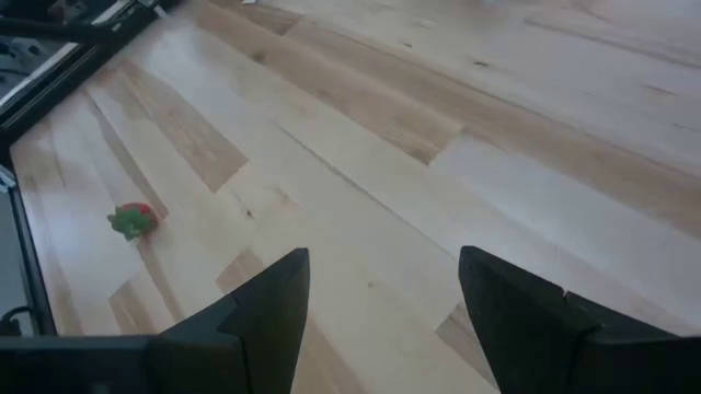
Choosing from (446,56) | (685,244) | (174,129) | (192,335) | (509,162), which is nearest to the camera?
(192,335)

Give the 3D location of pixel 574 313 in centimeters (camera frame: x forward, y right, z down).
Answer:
(6.4, 4.0, 2.1)

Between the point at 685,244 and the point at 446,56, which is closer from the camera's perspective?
the point at 685,244

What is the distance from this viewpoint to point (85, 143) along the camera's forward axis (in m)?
0.464

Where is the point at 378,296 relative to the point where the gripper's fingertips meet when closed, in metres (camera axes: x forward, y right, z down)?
(0.129, 0.007, 0.046)

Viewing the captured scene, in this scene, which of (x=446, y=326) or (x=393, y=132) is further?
(x=393, y=132)

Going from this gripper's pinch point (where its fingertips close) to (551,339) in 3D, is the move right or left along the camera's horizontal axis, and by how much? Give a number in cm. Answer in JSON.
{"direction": "right", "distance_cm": 2.6}

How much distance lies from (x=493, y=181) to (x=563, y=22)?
160 mm

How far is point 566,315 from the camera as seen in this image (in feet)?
0.207

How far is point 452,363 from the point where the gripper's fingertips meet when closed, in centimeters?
13.1

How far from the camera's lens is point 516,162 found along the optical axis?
249mm

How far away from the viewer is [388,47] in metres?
0.351

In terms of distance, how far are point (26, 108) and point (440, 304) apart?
668 millimetres

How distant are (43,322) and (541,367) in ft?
1.407

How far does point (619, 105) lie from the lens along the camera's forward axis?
24.3 cm

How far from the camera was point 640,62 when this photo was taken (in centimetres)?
25.3

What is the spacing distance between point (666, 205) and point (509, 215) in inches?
3.32

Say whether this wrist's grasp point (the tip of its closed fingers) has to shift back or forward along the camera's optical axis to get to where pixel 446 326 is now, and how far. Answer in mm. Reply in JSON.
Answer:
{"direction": "forward", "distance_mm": 106}

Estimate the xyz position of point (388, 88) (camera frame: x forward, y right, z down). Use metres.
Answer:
(0.325, 0.033, -0.101)

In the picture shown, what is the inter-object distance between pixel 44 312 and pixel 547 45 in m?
0.512

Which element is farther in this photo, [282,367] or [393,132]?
[393,132]

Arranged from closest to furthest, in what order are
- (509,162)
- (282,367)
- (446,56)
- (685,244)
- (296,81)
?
(282,367), (685,244), (509,162), (446,56), (296,81)

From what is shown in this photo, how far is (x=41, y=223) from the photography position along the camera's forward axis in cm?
41.2

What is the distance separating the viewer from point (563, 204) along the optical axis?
225 millimetres

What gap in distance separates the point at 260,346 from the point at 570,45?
0.322 metres

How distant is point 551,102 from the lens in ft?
0.860

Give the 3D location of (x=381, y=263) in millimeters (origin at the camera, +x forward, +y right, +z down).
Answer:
(248, 20, 45)
